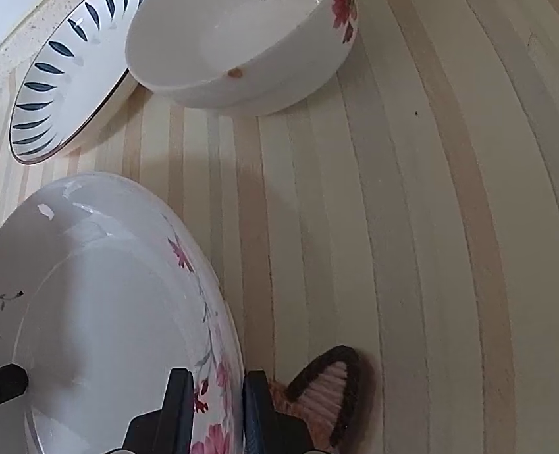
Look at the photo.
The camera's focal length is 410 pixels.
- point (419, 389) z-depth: 13.8 cm.
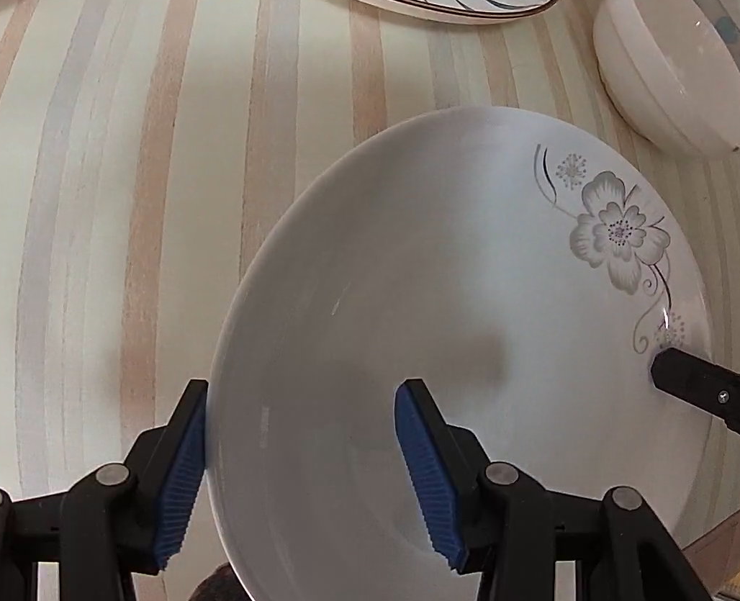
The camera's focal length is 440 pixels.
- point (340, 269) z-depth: 13.1 cm.
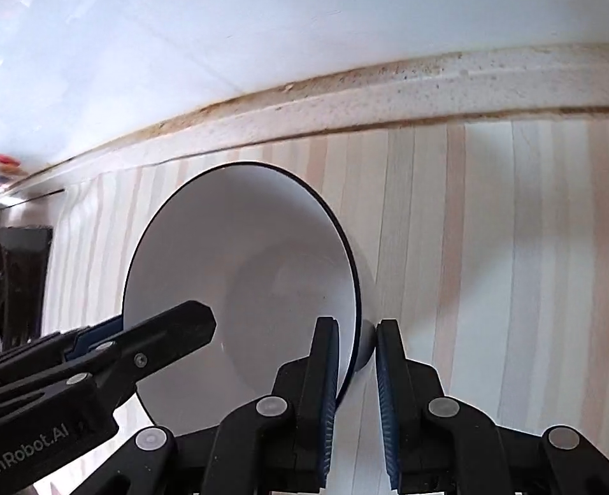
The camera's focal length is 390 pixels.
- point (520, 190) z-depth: 17.8 cm.
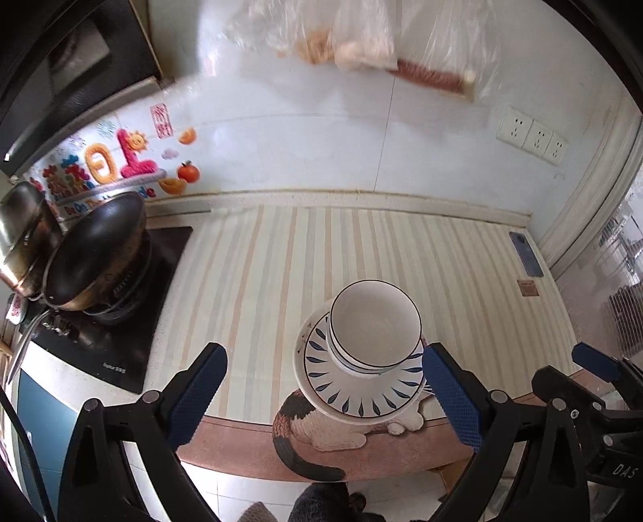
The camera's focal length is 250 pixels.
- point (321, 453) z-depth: 29.6 cm.
